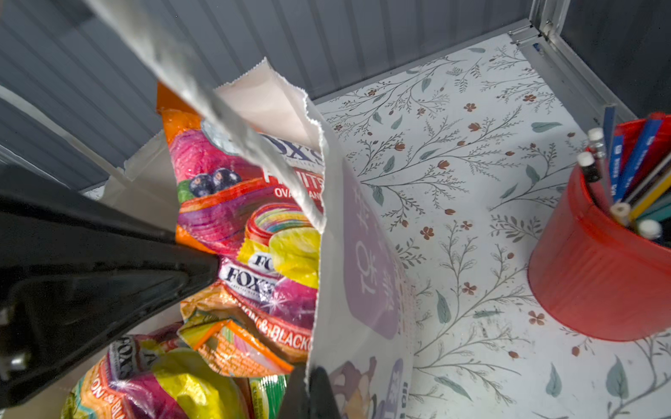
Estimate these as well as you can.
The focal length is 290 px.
* **pixel (597, 40) depth from viewpoint:** 468 millimetres
* **the red pencil cup @ (606, 289) distance from lens:** 223 millimetres
* **straight-line distance the red pencil cup @ (606, 289) to pixel (445, 411):** 167 millimetres
